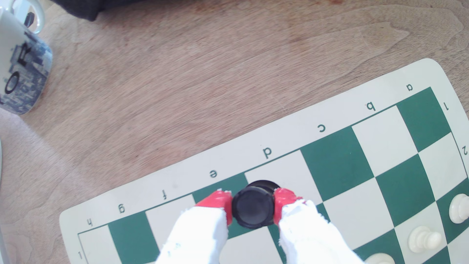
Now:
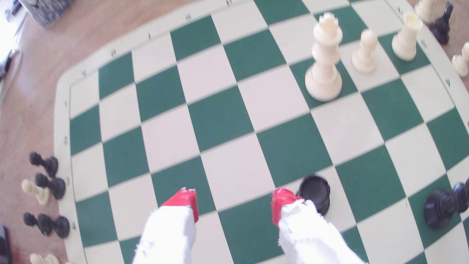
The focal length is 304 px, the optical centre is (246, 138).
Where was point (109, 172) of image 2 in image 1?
out of view
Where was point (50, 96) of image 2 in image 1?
[57, 236]
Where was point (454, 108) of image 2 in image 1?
out of view
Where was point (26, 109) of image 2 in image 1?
[33, 237]
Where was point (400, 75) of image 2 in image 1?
[450, 243]
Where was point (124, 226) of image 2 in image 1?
out of view
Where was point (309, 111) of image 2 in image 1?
out of view
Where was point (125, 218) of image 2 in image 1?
out of view
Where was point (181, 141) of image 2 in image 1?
out of view
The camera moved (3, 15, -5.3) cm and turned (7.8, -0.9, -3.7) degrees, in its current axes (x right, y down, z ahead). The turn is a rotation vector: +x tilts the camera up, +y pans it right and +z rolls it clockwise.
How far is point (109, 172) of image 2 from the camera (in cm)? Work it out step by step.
In image 1: out of view, so can't triangulate
Depth ≈ 20.2 cm
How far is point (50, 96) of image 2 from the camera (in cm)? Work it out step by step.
In image 1: (57, 236)
Lens distortion: too large to triangulate
Depth ≈ 24.9 cm
